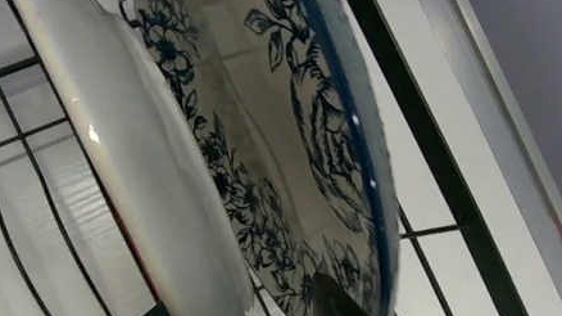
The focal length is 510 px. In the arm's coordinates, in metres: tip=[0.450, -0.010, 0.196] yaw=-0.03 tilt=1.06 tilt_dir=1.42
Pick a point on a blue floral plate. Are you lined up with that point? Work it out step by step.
Blue floral plate: pixel (244, 27)
Where the gripper would land if lowered straight down: (216, 298)
Gap right in the picture ≈ -0.004 m
Gap up in the picture ≈ 0.087 m
Picture right, in the arm's axes = (cos(yaw), sin(yaw)) = (cos(-0.03), sin(-0.03)) = (1.000, -0.030)
Picture up, in the arm's axes = (-sin(yaw), cos(yaw)) = (0.030, 1.000)
Move = gap right * picture right + gap up * picture up = -0.004 * (1.000, -0.030) + 0.087 * (0.030, 1.000) = (-0.001, 0.087) m
New position = tip + move = (0.450, -0.010) + (-0.001, 0.087) = (0.449, 0.077) m
Distance to move = sqrt((-0.001)^2 + 0.087^2) = 0.087 m
Lined up (within 0.02 m)? 0.087 >= 0.02, so no
